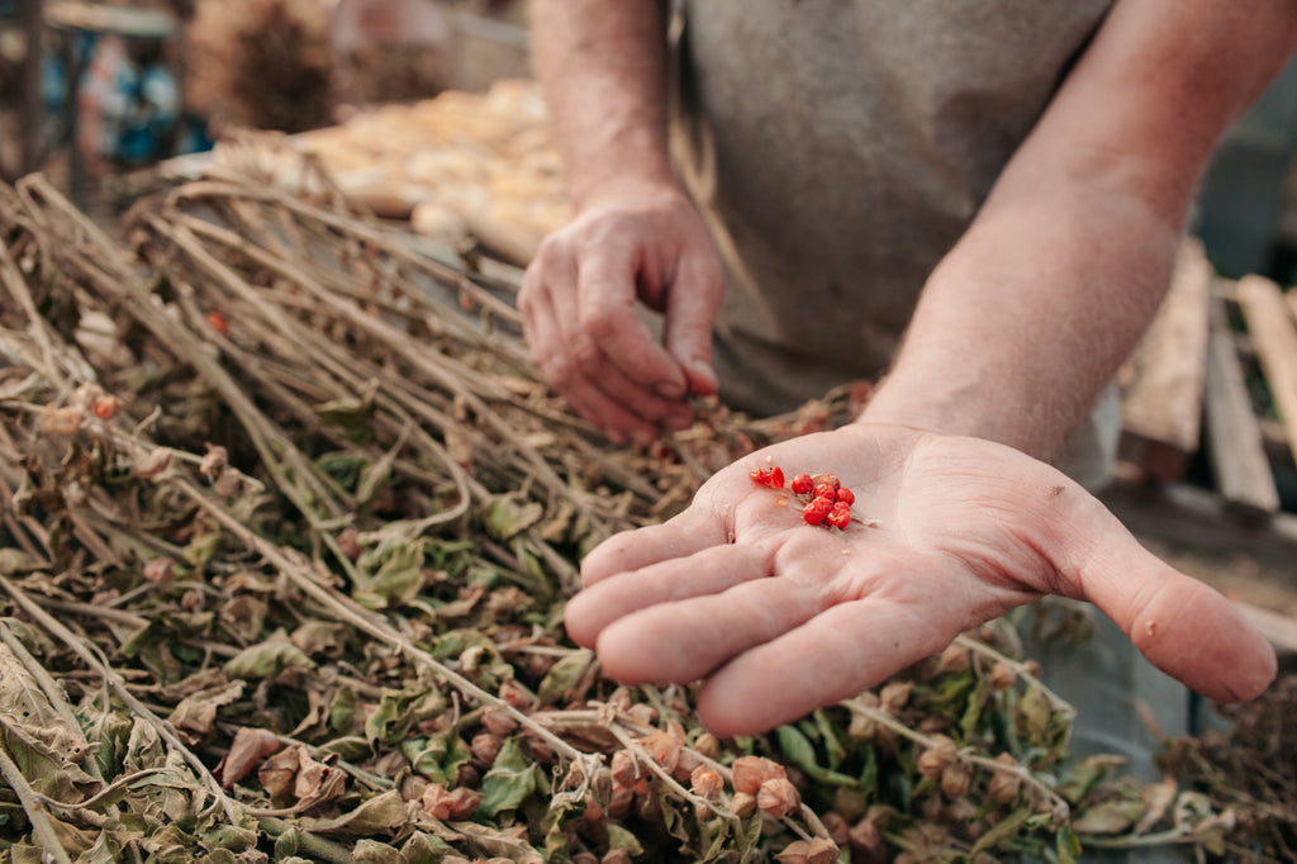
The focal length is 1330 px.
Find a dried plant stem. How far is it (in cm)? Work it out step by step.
Position in the image: (383, 628)
Edge pixels: (176, 484), (593, 772)
Size in pixels = √((593 - 176)² + (772 - 484)²) = 507 px
Real size ≈ 15.0 cm
Distance from the camera = focal length × real size / size in pixels = 1330 × 15.0 / 507 = 39.3 cm
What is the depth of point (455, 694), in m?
0.38
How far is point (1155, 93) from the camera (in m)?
0.48
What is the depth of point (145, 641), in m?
0.39
